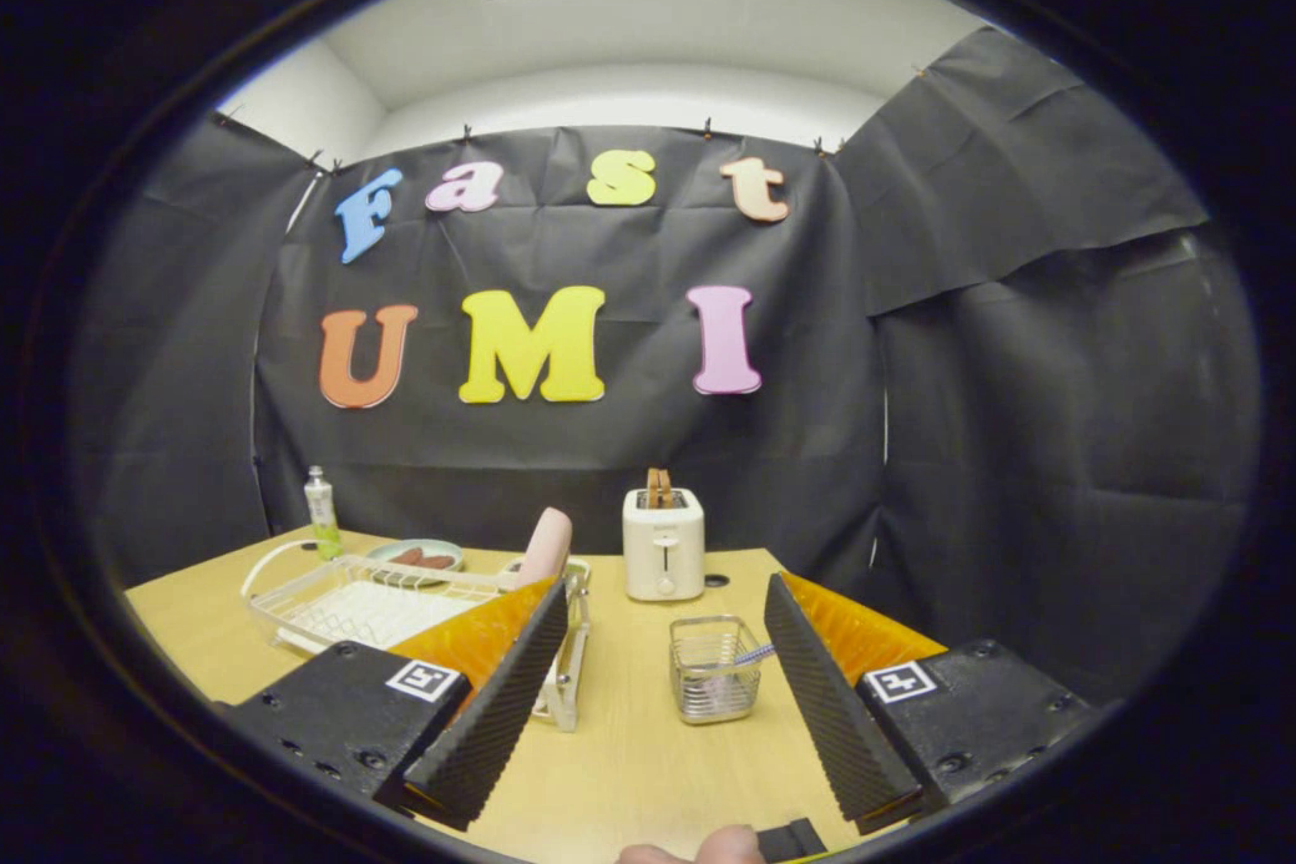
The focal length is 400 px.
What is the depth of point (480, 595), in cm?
49.5
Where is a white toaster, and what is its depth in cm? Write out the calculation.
Pixel: (664, 531)
Edge pixels: (623, 544), (703, 544)
Span in the image = 703 − 623 = 80 px
Physical span ≈ 11.5 cm
Distance = focal length × physical span / span in the image = 400 × 11.5 / 80 = 57.5 cm
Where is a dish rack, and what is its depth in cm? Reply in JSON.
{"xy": [365, 600], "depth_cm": 39.8}
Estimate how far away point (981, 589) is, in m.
0.566
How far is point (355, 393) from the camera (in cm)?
74.6
